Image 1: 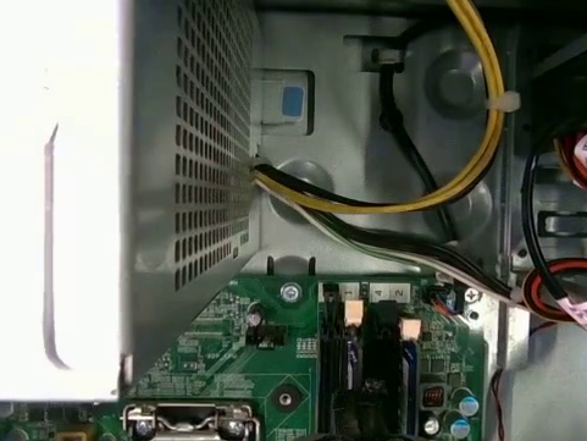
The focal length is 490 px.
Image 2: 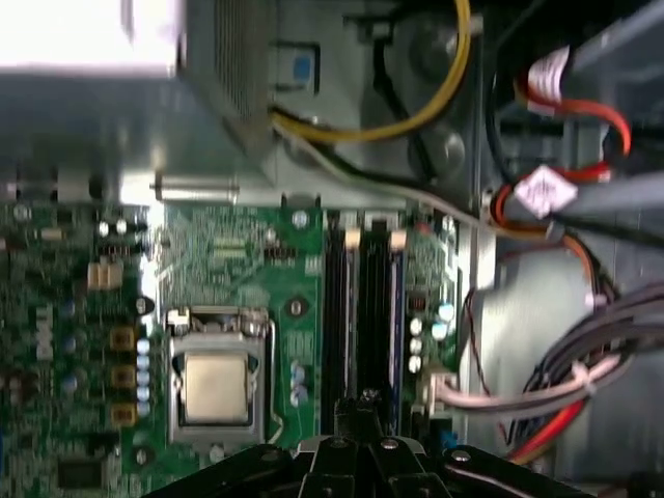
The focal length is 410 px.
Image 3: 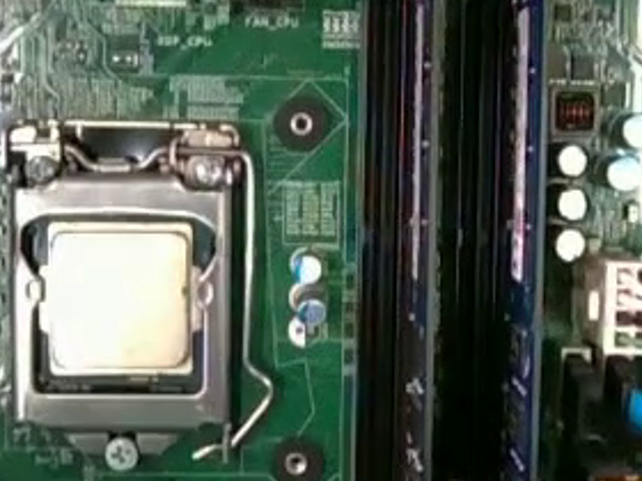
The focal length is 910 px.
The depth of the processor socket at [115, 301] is 197 millimetres.
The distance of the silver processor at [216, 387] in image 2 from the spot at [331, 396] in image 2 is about 56 millimetres.
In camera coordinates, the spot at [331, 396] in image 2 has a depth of 203 millimetres.
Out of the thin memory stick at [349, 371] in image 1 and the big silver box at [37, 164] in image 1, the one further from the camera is the thin memory stick.
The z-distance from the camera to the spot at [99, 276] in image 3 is 197 millimetres.
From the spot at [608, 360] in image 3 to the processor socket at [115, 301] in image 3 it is 105 millimetres.
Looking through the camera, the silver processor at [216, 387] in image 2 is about 197 millimetres away.
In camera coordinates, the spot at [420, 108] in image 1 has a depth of 202 millimetres.
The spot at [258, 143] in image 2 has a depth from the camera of 146 millimetres.
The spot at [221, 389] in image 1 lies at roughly 196 millimetres from the camera.
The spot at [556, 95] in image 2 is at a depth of 146 millimetres.
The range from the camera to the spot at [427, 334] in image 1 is 194 millimetres.
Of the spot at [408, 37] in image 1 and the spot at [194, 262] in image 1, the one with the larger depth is the spot at [408, 37] in image 1.
